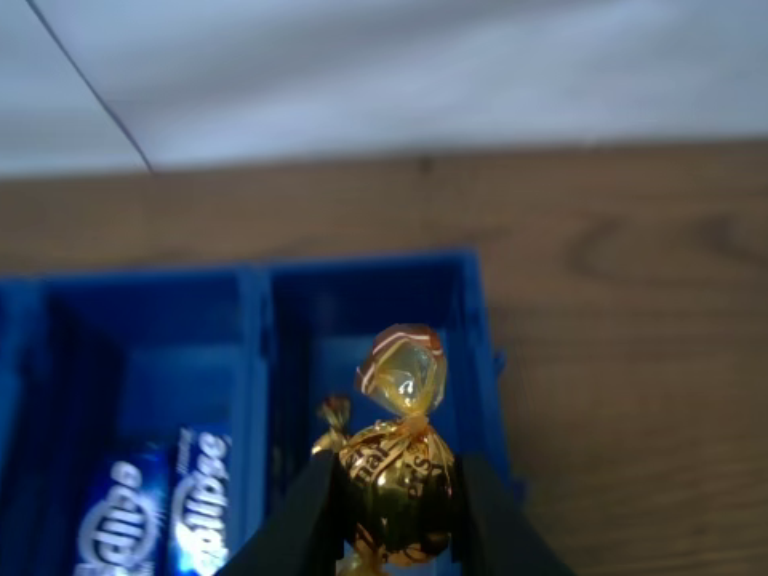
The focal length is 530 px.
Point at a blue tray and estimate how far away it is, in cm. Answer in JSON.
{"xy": [68, 367], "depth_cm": 23.9}
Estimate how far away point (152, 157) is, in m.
0.352
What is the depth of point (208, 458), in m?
0.249
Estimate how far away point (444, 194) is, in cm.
35.4
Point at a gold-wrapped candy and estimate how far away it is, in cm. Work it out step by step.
Pixel: (396, 456)
Endpoints: (340, 449), (450, 451)
Apparent size = √((450 - 340)² + (451 - 449)²) = 110 px
Physical size ≈ 1.9 cm
Depth = focal length · physical size / apparent size = 530 · 1.9 / 110 = 9.2 cm
